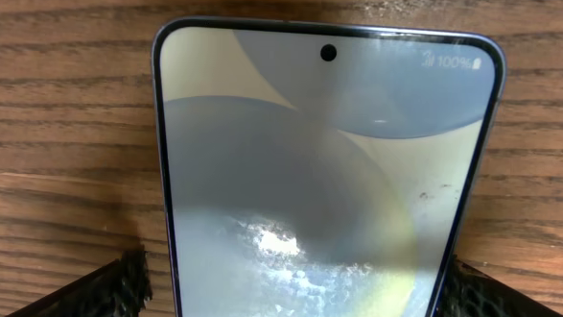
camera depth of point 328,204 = 0.08m
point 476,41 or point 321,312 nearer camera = point 476,41
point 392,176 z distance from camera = 0.08m
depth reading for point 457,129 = 0.07m
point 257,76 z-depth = 0.07m
